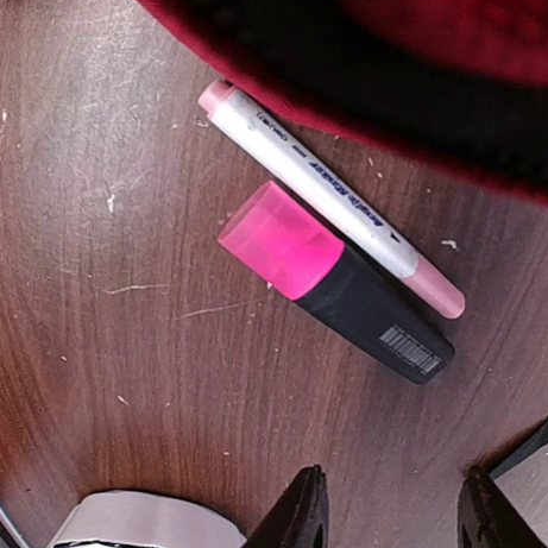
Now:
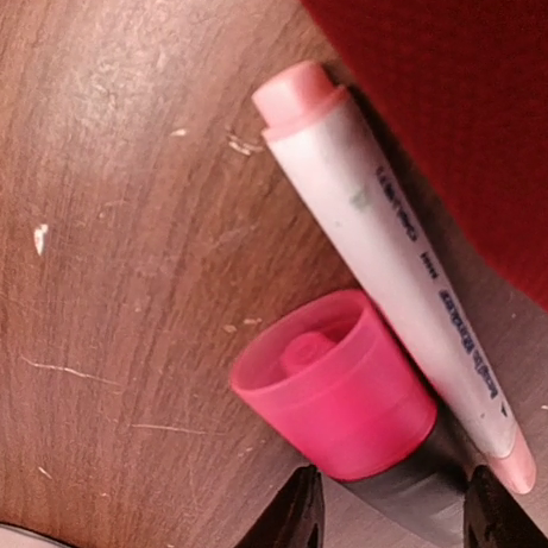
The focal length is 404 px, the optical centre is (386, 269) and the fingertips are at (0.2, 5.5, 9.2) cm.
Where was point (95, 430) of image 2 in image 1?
[155, 333]
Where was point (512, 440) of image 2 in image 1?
[415, 261]
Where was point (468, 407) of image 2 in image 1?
[360, 232]
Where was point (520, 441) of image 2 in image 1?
[427, 266]
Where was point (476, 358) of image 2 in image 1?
[351, 199]
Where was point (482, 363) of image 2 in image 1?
[358, 203]
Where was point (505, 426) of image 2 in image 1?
[401, 248]
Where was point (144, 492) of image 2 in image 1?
[195, 387]
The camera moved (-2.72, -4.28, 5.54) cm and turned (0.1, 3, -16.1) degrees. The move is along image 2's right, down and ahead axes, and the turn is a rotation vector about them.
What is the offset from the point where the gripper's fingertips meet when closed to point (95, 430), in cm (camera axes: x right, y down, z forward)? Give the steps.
Same point in image 1: (155, 333)
Lens distortion: too large to triangulate
Depth by eye ≈ 7.8 cm
Right of the camera ≈ -7.4 cm
Down from the camera ≈ 4.1 cm
Offset = (right, down, depth) − fingertips = (-7.4, 4.1, 7.8) − (0.2, 5.5, 9.2) = (-7.6, -1.4, -1.4) cm
Between the fingers? no
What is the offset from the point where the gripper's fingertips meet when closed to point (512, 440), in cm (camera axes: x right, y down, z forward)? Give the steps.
Same point in image 1: (415, 261)
Lens distortion: too large to triangulate
Depth by eye ≈ 8.9 cm
Right of the camera ≈ 3.1 cm
Down from the camera ≈ 4.2 cm
Offset = (right, down, depth) − fingertips = (3.1, 4.2, 8.9) − (0.2, 5.5, 9.2) = (2.9, -1.3, -0.3) cm
Between the fingers? maybe
